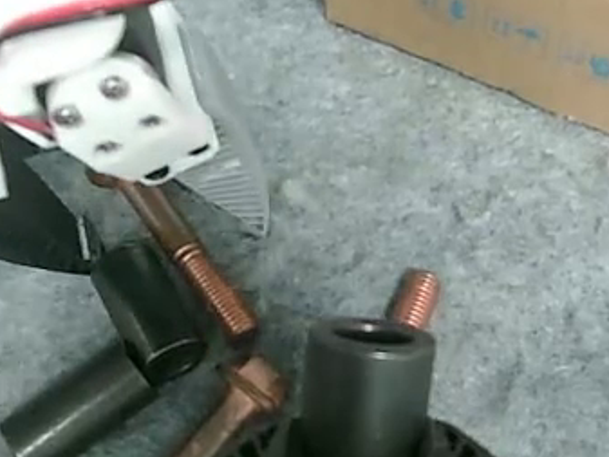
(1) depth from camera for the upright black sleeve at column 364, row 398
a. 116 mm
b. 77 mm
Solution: a
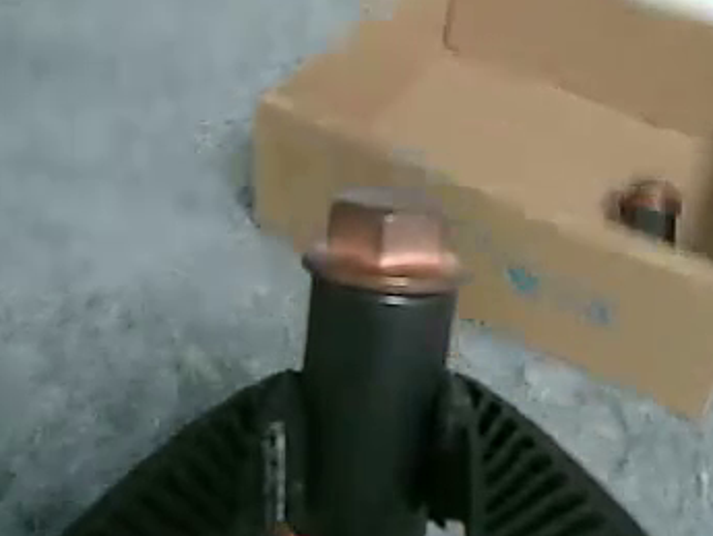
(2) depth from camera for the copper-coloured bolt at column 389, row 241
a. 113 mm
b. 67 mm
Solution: a
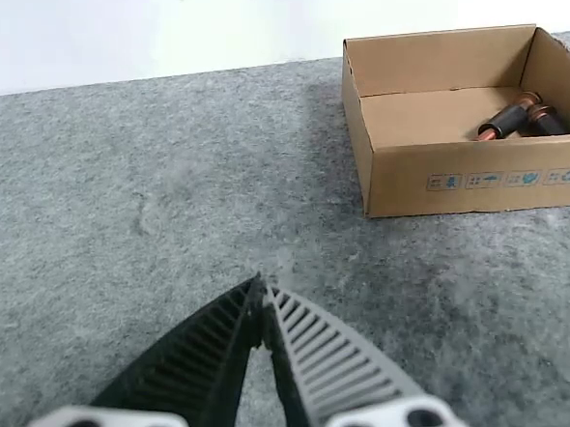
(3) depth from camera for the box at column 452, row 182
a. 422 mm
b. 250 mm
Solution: b
